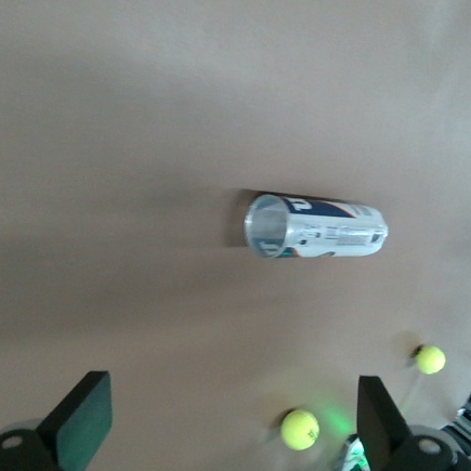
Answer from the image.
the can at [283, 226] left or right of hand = Right.
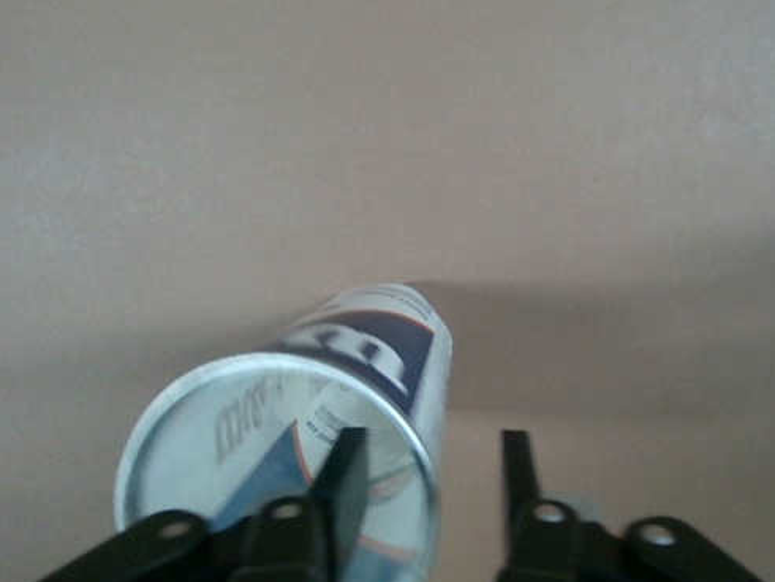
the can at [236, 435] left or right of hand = Left.
